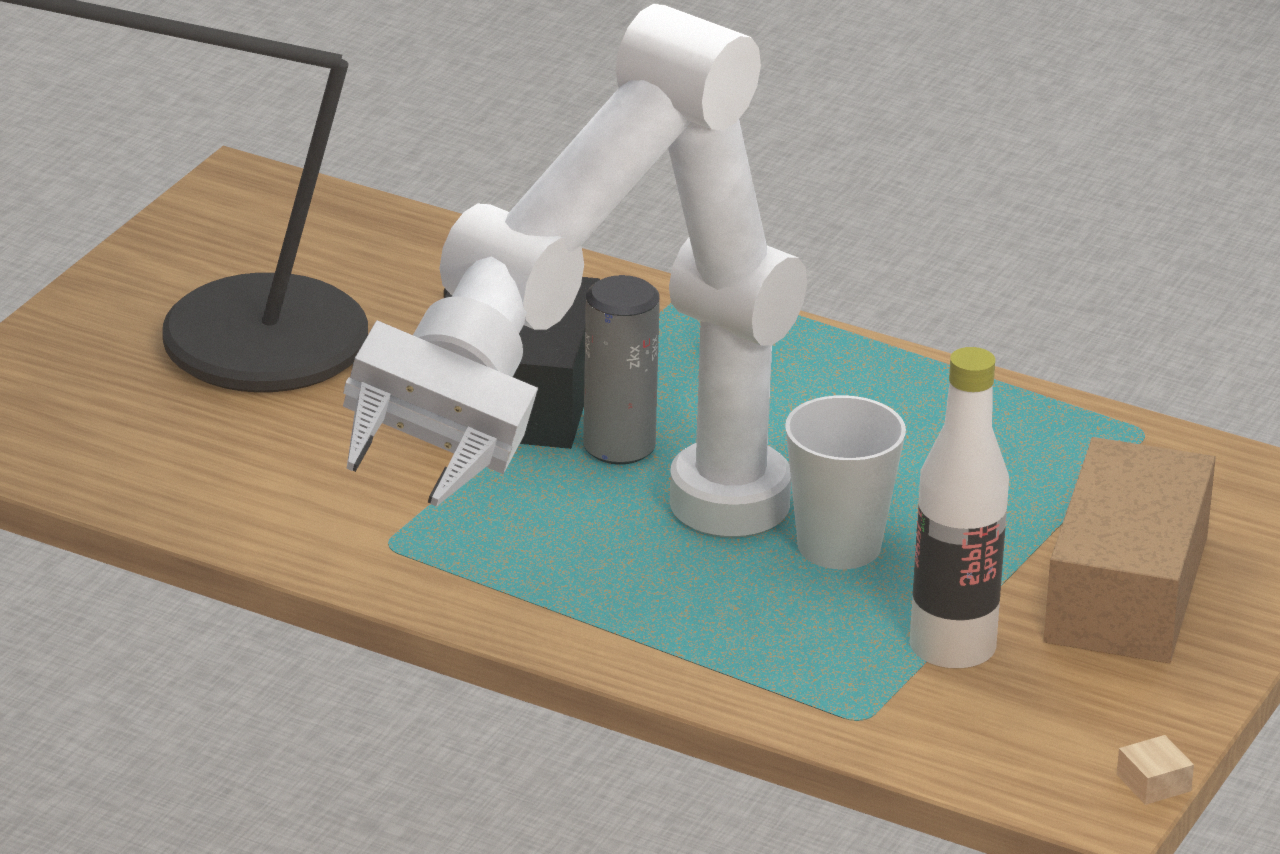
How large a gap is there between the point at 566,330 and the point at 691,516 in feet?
0.63

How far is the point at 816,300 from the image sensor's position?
5.34 meters

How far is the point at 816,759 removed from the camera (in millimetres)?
3122

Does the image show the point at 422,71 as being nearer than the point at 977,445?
No

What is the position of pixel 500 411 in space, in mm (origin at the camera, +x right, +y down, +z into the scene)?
(-90, -10, 3030)

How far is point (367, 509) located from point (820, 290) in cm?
204.9

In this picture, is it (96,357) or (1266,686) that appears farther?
(96,357)

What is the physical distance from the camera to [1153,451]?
332.1cm

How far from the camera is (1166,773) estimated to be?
3.08 m

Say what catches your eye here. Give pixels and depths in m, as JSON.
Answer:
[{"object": "bottle", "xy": [961, 524], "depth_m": 3.149}, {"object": "cup", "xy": [842, 477], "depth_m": 3.257}]

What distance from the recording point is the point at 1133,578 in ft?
10.48

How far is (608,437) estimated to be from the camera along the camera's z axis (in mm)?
3404

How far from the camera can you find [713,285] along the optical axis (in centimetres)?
324.5

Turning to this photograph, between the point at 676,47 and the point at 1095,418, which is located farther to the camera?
the point at 1095,418

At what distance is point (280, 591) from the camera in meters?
3.28

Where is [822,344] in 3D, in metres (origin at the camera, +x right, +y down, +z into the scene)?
(0.139, -0.063, 3.567)

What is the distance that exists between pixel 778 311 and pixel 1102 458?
25.8cm

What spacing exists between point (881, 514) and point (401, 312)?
0.49 meters
